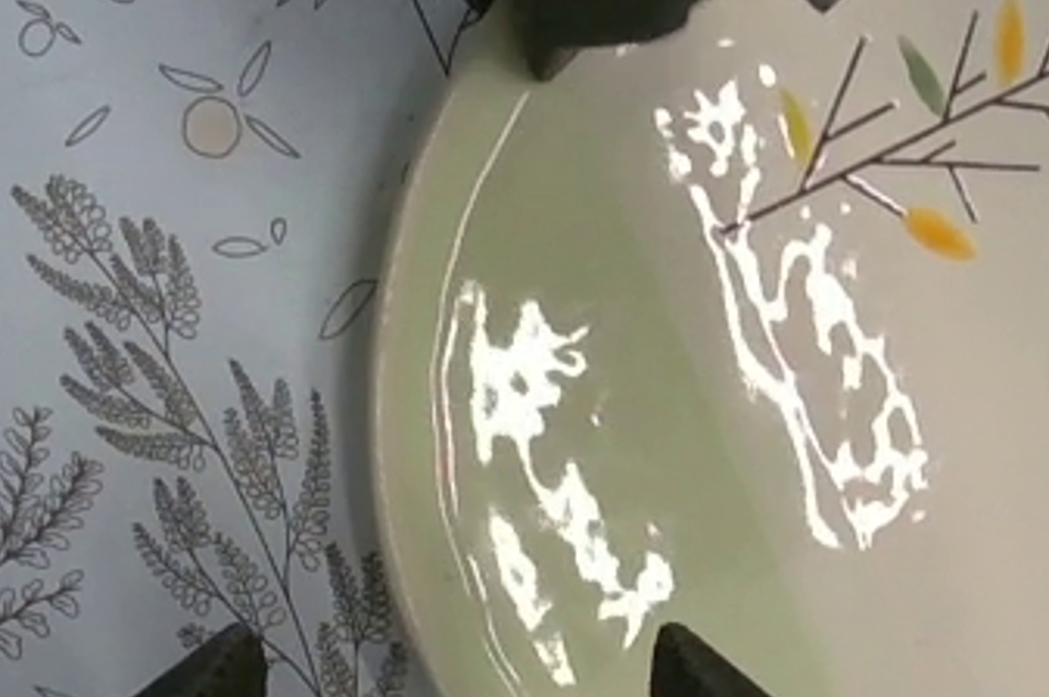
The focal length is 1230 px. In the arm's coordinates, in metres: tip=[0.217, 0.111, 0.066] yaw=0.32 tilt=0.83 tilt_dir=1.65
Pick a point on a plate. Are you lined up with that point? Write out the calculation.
Plate: pixel (963, 359)
Going straight down, the gripper lands at: (378, 592)
Gap right in the image ~ 0.107 m
Gap up in the image ~ 0.038 m
Image right, in the arm's axes = (cos(yaw), sin(yaw)) = (cos(0.32), sin(0.32)) = (0.949, 0.315)
Image up, in the arm's axes = (-sin(yaw), cos(yaw)) = (-0.315, 0.949)
Move = gap right * image right + gap up * image up = 0.107 * (0.949, 0.315) + 0.038 * (-0.315, 0.949) = (0.090, 0.070) m
New position = tip + move = (0.217, 0.111) + (0.090, 0.070) = (0.307, 0.181) m
Length of the move = sqrt(0.090**2 + 0.070**2) = 0.114 m
Lined up (within 0.02 m)? 0.114 >= 0.02, so no
